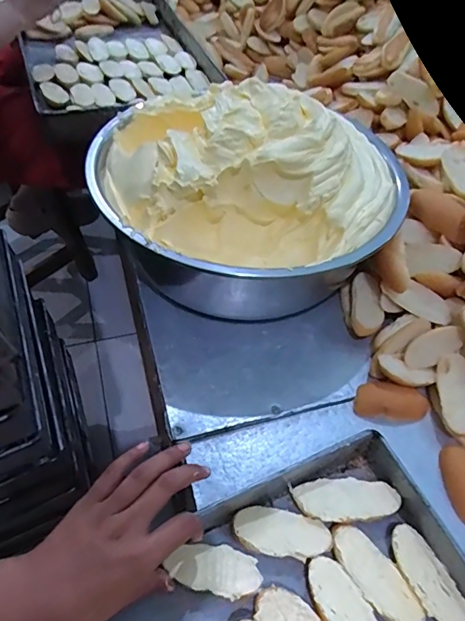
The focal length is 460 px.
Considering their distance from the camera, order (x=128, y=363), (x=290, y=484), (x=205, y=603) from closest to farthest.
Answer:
(x=205, y=603) < (x=290, y=484) < (x=128, y=363)

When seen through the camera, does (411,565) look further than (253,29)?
No

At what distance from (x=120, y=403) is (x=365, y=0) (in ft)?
3.504

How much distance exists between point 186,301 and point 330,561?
32.6 cm

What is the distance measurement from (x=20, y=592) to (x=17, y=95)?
888mm

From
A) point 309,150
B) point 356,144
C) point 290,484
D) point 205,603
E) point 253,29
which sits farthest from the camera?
point 253,29

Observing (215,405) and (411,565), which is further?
(215,405)

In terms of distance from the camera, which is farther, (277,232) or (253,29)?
(253,29)

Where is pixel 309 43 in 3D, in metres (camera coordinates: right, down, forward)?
(0.165, -0.576, 0.990)

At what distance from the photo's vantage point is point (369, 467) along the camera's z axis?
0.476 m

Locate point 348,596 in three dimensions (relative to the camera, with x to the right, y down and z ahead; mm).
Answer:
(97, 239, 383)

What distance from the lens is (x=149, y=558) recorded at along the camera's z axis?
0.331 meters

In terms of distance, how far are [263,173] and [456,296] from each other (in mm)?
278

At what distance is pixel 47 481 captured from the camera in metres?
0.572

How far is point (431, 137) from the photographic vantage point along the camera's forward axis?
72.9 centimetres

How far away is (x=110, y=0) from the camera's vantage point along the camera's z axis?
1.121 metres

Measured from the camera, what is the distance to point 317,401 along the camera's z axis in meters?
0.519

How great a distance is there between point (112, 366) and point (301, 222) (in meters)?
0.859

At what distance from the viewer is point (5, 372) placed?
394 millimetres

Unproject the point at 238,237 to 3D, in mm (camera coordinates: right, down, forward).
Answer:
(7, -86, 540)

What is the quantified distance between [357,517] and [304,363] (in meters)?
0.185

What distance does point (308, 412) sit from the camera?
518 mm

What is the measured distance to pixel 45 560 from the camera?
324 mm
